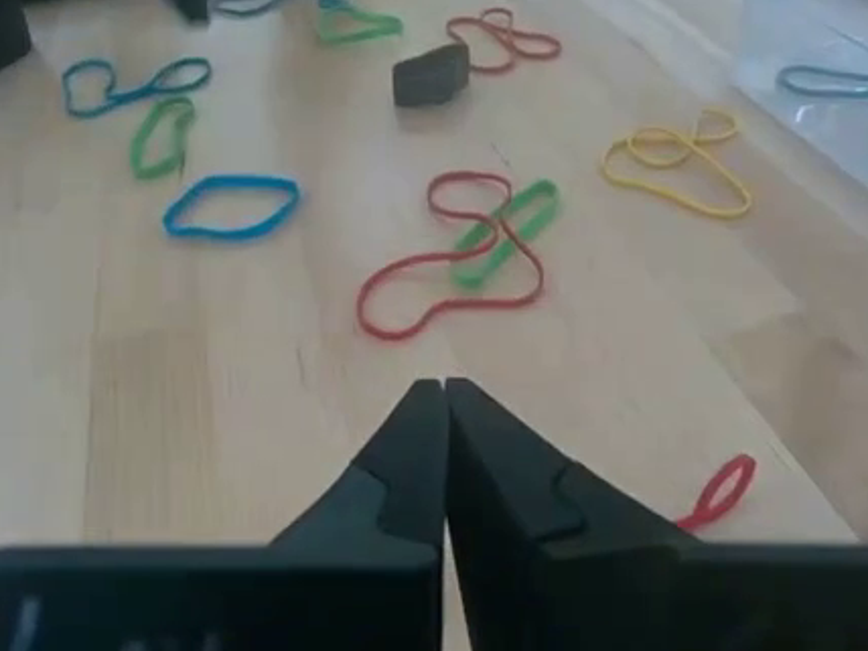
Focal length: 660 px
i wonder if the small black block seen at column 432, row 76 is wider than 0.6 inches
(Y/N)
Y

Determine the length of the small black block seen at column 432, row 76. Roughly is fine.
2 inches

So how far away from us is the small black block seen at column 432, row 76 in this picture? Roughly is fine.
15 inches

